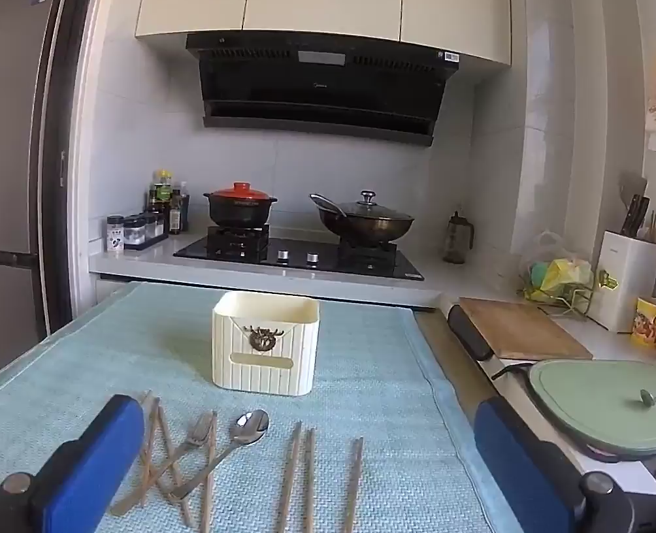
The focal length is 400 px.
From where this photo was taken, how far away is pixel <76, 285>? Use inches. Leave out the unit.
38.9
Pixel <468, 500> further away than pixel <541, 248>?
no
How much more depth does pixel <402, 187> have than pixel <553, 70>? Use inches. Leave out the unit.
22.3
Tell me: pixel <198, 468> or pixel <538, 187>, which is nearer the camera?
pixel <198, 468>
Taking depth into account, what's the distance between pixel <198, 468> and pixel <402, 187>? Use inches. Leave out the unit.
53.0
